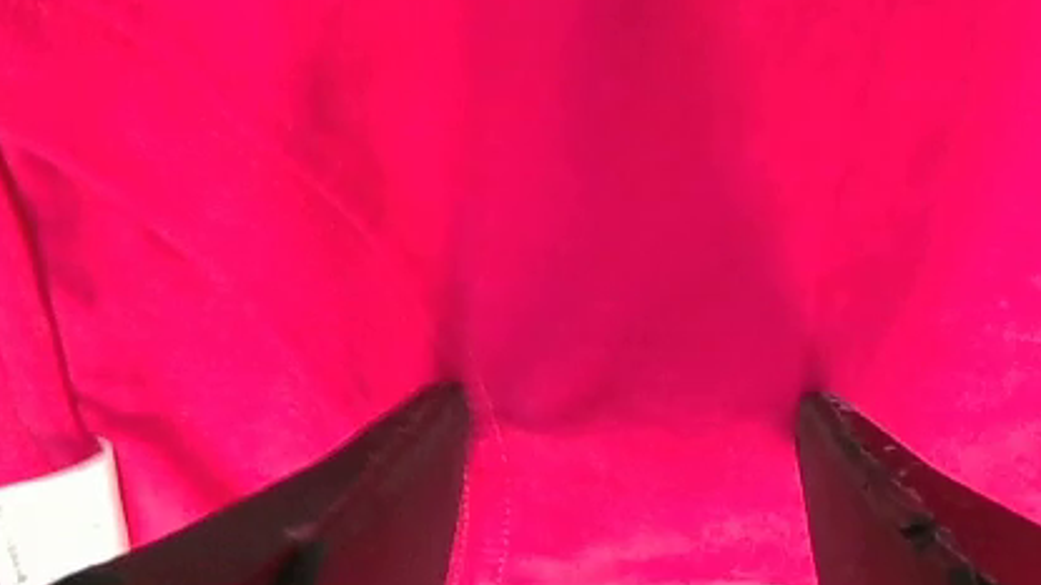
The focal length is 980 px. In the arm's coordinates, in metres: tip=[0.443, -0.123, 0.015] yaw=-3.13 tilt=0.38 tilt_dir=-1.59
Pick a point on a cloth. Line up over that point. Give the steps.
Cloth: at (628, 405)
Going straight down, the gripper lands at: (630, 417)
Gap right in the picture ≈ -0.001 m
Gap up in the picture ≈ 0.005 m
Picture right, in the arm's axes = (cos(yaw), sin(yaw)) = (cos(-3.13), sin(-3.13)) = (-1.000, -0.012)
Picture up, in the arm's axes = (-sin(yaw), cos(yaw)) = (0.012, -1.000)
Move = gap right × picture right + gap up × picture up = -0.001 × (-1.000, -0.012) + 0.005 × (0.012, -1.000) = (0.001, -0.005) m
Goal = tip + move = (0.443, -0.123) + (0.001, -0.005) = (0.444, -0.128) m
Distance to move = √(0.001² + (-0.005)²) = 0.005 m
Already lined up (within 0.02 m)? 0.005 < 0.02, so yes
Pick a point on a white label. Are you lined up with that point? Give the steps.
White label: at (13, 531)
Going straight down, the gripper lands at: (630, 417)
Gap right in the picture ≈ -0.105 m
Gap up in the picture ≈ -0.027 m
Picture right, in the arm's axes = (cos(yaw), sin(yaw)) = (cos(-3.13), sin(-3.13)) = (-1.000, -0.012)
Picture up, in the arm's axes = (-sin(yaw), cos(yaw)) = (0.012, -1.000)
Move = gap right × picture right + gap up × picture up = -0.105 × (-1.000, -0.012) + (-0.027) × (0.012, -1.000) = (0.105, 0.028) m
Goal = tip + move = (0.443, -0.123) + (0.105, 0.028) = (0.548, -0.095) m
Distance to move = √(0.105² + 0.028²) = 0.109 m
Lined up (within 0.02 m)? 0.109 ≥ 0.02, so no
